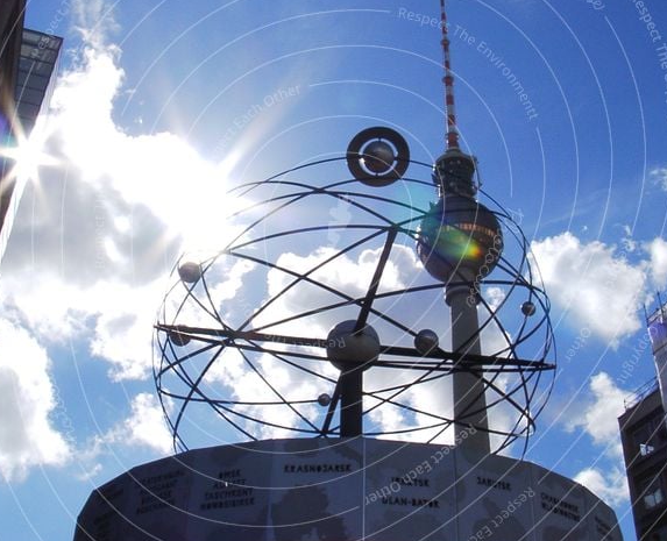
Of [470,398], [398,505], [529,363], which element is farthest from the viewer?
[470,398]

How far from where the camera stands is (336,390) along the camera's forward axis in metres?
19.4

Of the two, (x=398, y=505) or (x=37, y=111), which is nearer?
(x=398, y=505)

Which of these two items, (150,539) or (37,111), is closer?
(150,539)

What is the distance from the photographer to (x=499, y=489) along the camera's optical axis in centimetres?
1617

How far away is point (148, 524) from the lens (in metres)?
16.3

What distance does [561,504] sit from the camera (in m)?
16.7

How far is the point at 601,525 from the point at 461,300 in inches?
1339

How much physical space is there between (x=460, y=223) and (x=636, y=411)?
14582 mm

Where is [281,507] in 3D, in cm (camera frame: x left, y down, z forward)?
(94, 425, 1552)

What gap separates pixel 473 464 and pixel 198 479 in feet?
17.0

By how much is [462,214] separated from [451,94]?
7.38 metres

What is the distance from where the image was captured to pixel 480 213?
4577cm

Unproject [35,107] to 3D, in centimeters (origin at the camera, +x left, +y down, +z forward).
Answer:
(1555, -851, 4503)

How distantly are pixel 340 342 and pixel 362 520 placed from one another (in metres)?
4.70

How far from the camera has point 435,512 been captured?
51.2 ft

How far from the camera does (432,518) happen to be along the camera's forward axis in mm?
15530

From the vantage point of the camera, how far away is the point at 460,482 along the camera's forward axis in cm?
1590

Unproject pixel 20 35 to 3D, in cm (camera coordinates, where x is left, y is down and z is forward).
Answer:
(1152, -866, 3171)

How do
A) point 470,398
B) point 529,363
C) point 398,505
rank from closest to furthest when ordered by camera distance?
point 398,505
point 529,363
point 470,398

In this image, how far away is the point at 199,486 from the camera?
16256 mm

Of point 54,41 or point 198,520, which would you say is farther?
point 54,41

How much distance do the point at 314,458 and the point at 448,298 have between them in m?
36.2
